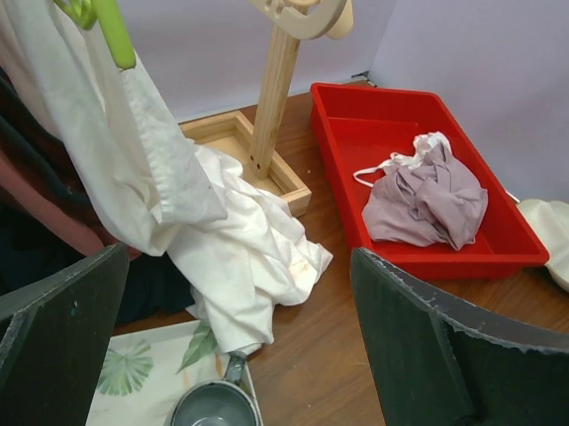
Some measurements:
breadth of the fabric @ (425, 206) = 18.8 cm.
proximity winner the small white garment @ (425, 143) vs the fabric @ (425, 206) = The fabric.
